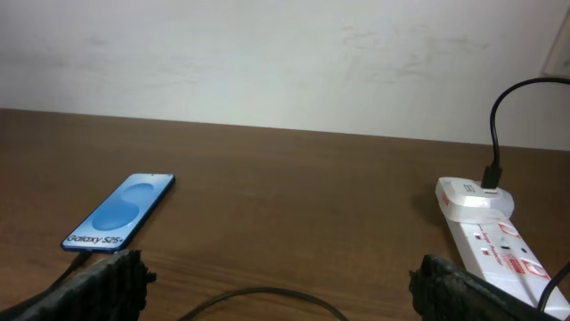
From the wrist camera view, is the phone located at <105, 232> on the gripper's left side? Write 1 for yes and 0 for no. 1
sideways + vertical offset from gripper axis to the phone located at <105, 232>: 21.4 cm left and 15.1 cm down
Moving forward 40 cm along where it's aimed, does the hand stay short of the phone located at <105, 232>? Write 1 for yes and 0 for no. 0
